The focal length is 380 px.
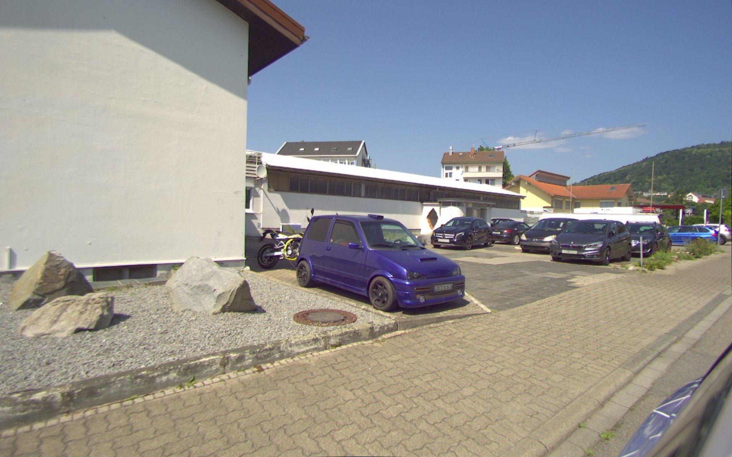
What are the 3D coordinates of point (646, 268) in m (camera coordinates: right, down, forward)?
(8.46, 1.27, 11.22)

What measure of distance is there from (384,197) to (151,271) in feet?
59.6

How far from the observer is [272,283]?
6.78 meters

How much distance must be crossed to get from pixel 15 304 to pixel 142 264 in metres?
2.71

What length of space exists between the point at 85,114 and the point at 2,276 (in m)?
2.79

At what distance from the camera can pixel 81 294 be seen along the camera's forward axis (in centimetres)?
476

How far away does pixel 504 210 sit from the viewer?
111 ft

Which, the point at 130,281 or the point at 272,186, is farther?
the point at 272,186

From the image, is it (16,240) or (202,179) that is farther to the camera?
(202,179)

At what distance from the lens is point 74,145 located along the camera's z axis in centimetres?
638

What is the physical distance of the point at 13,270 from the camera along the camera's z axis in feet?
19.4

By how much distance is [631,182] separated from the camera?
58053 millimetres

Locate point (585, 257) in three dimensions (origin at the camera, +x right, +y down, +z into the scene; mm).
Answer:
(7635, 1091, 12898)

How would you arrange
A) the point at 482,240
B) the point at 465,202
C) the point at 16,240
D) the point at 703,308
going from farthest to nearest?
the point at 465,202
the point at 482,240
the point at 703,308
the point at 16,240

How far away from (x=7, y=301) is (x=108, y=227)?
2.19 metres

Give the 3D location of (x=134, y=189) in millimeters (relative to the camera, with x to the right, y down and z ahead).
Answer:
(-4167, -624, 6972)

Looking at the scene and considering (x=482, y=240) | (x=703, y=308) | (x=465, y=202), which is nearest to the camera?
(x=703, y=308)

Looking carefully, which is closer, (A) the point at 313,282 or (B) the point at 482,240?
(A) the point at 313,282

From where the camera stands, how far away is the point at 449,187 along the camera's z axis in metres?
28.1

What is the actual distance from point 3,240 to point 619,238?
16.4m

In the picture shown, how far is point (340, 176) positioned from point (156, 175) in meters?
15.3

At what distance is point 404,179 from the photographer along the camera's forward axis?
25895 millimetres

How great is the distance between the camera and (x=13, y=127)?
5.90m
